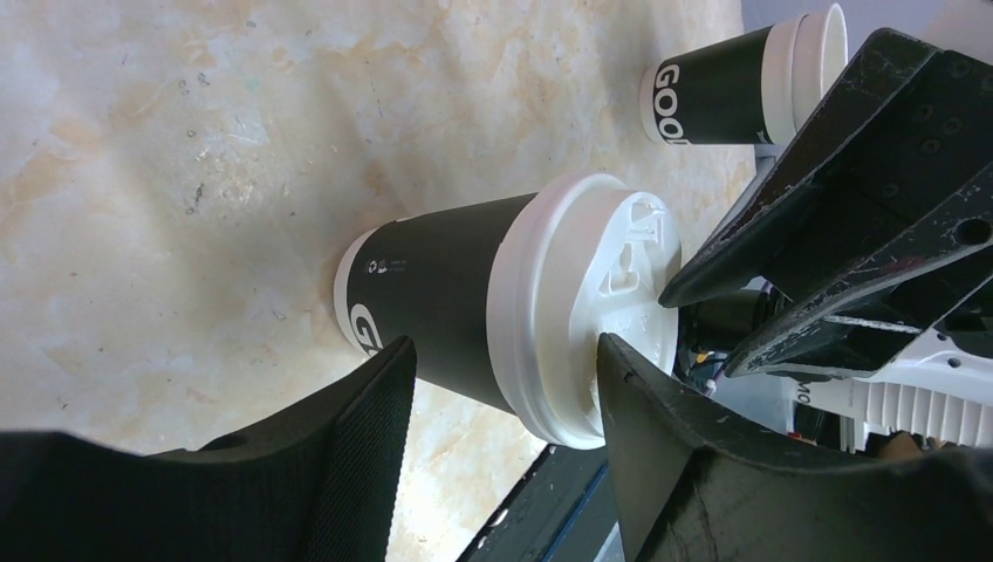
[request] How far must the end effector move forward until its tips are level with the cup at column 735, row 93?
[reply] Approx. 23.7 centimeters.
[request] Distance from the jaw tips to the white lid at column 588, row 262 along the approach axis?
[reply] Approx. 0.8 centimeters.
